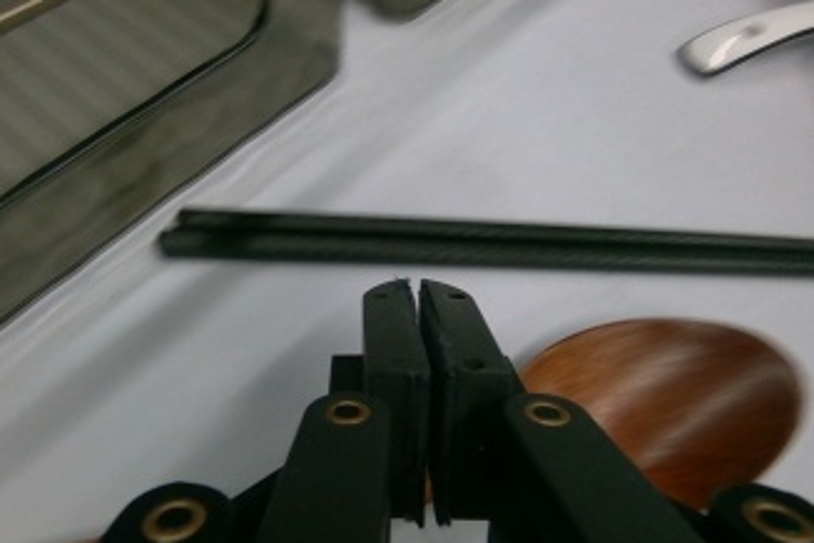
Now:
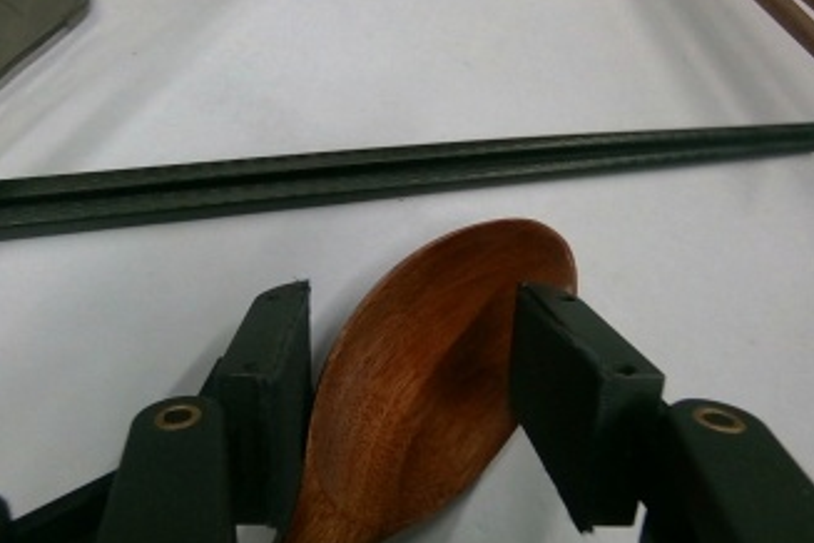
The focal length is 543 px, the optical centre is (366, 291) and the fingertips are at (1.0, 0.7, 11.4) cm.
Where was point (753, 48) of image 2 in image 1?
out of view
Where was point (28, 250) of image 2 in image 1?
[285, 271]
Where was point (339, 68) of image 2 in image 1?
[551, 148]
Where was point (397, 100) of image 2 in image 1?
[603, 184]
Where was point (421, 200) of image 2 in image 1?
[625, 279]
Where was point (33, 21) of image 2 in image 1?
[301, 80]
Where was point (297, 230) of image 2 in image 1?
[509, 287]
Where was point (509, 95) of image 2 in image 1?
[708, 191]
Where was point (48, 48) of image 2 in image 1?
[305, 101]
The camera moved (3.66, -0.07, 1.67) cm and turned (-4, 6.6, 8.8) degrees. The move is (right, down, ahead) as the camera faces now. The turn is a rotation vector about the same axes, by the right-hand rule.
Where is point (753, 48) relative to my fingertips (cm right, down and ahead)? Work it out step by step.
Same point in image 1: out of view, so can't triangulate
Estimated depth ≈ 16.9 cm
Right of the camera ≈ 12.2 cm
Down from the camera ≈ -7.7 cm
From the fingertips = (right, down, depth) − fingertips = (12.2, -7.7, 16.9) − (1.0, 0.7, 11.4) = (11.2, -8.4, 5.5) cm
Between the fingers? no
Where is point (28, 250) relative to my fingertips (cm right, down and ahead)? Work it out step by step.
Same point in image 1: (285, 271)
Lens distortion: small
With the camera's turn undone = (285, 271) rotated by (4, -6.6, -8.8) degrees = (214, 250)
Parallax in x = 214 − 28 = 186 px
Pixels from centre = 214 − 366 = -152 px
Depth = (focal length × move right − pixels from centre × move ahead) / parallax = (543 × 3.66 − (-152) × 1.67) / 186 = (1987.38 − (-253.84)) / 186 = 2241.22 / 186 = 12.0 cm
Right of the camera = (x − centre x) × depth / focal length = (28 − 366) × 12.0 / 543 = -7.5 cm
Down from the camera = (y − centre y) × depth / focal length = (250 − 291) × 12.0 / 543 = -0.9 cm
From the fingertips = (right, down, depth) − fingertips = (-7.5, -0.9, 12.0) − (1.0, 0.7, 11.4) = (-8.5, -1.6, 0.6) cm
Between the fingers? no
